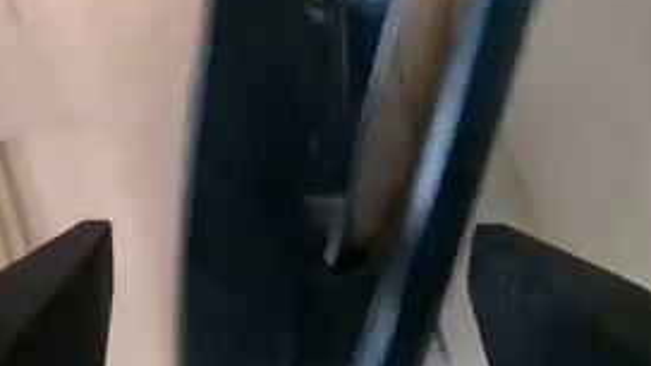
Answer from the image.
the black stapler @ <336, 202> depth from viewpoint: 0.135m
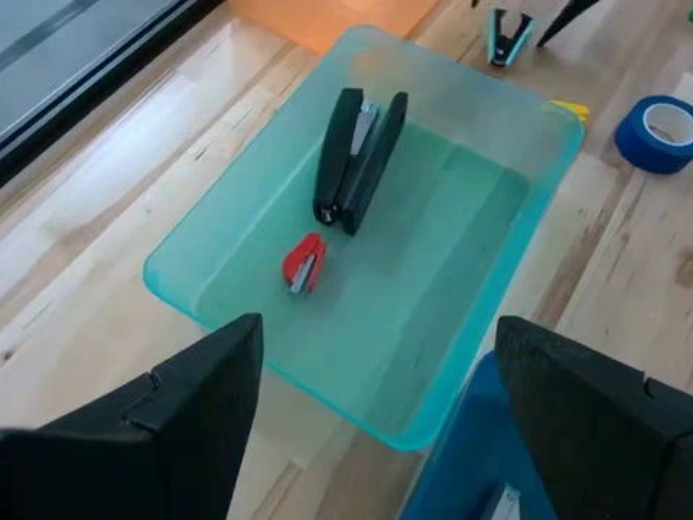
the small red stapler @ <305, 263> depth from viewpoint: 0.325m
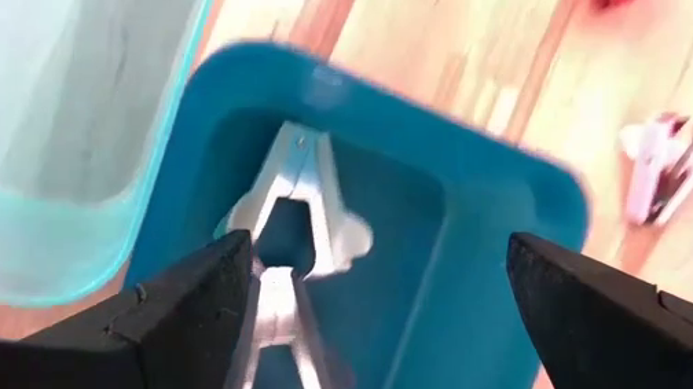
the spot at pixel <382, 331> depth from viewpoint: 0.202m
